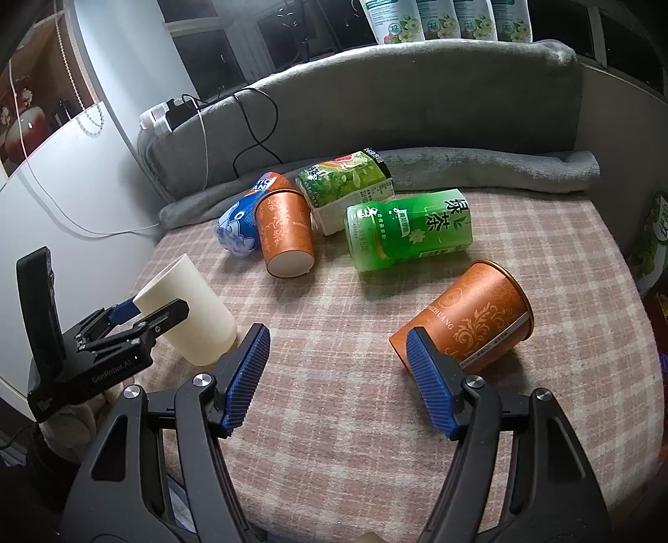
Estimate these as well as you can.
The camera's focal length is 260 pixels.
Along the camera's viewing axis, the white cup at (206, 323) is 21.2 cm out.
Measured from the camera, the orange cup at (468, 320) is 13.4 cm away.
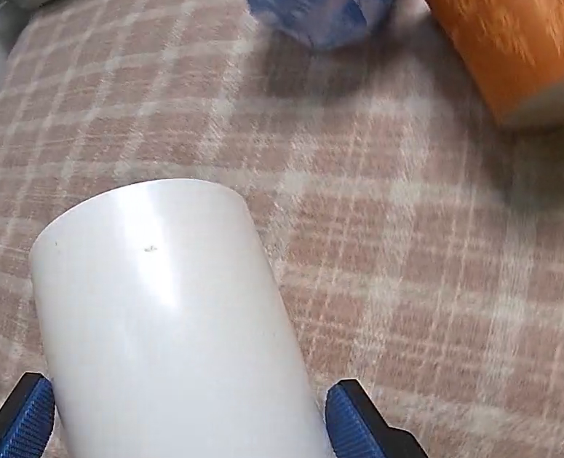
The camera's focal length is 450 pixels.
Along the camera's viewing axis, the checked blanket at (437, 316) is 15.2 cm out.
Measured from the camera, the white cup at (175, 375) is 9.1 cm away.
